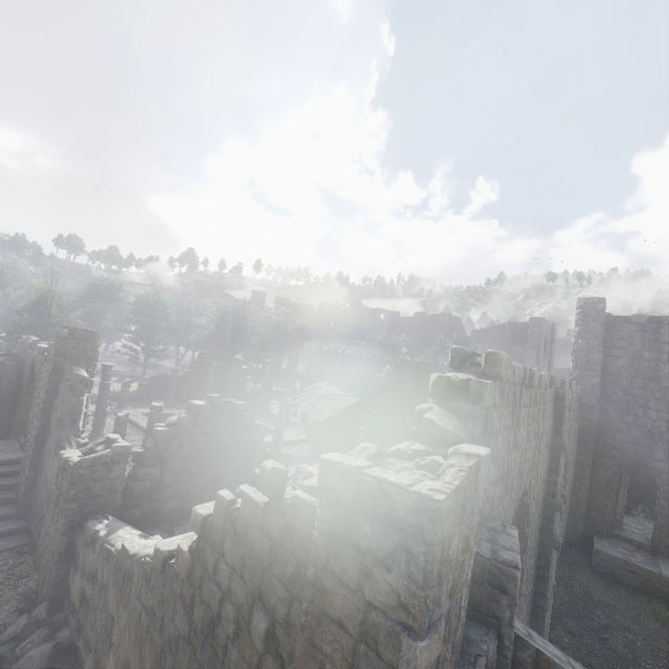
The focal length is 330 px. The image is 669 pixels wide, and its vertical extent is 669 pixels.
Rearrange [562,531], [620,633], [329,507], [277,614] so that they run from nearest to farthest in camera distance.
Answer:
1. [329,507]
2. [277,614]
3. [620,633]
4. [562,531]

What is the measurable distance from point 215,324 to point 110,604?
49556 millimetres

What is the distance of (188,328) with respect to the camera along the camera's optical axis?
5647 cm

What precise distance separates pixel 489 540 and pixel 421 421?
6.83 ft

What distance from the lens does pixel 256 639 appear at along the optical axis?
166 inches

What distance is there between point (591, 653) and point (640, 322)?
14.8 meters

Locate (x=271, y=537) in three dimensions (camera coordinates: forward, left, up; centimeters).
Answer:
(438, 83, -266)

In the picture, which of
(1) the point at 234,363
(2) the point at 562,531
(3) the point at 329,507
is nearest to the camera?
(3) the point at 329,507

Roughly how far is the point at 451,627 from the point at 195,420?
1047 centimetres

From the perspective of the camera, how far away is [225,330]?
182ft

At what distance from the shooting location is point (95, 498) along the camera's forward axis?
932cm

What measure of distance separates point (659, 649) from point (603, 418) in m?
9.46

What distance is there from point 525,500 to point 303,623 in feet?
21.6

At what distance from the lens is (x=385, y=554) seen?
2967mm

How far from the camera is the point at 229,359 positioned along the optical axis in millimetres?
34906

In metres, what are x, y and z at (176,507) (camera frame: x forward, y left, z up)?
(11.48, 5.43, -5.94)

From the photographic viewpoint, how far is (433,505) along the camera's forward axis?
9.02 feet

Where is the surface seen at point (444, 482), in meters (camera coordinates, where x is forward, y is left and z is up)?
(3.04, -1.00, -1.34)

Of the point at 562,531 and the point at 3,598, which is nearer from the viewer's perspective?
the point at 3,598

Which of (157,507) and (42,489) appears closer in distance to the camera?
(157,507)

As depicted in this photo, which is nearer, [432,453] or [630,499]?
[432,453]

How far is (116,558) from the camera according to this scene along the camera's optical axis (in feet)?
24.3

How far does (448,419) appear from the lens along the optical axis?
4234 mm
